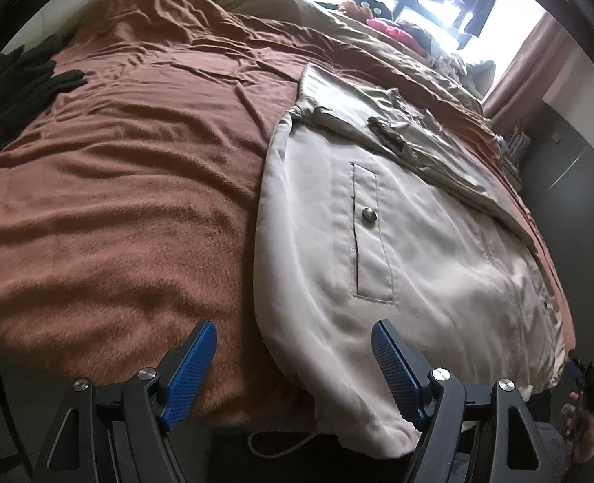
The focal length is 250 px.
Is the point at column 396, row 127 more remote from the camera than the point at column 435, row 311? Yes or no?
yes
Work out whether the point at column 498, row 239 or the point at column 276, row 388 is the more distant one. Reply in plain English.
Comparing the point at column 498, row 239 with the point at column 276, row 388, the object at greater depth is the point at column 498, row 239.
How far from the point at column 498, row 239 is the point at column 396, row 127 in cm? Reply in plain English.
The point at column 396, row 127 and the point at column 498, row 239 sit about 25.7 cm from each other.
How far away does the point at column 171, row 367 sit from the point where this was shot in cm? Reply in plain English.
From where the picture was taken, the point at column 171, row 367 is about 7.2 cm away.
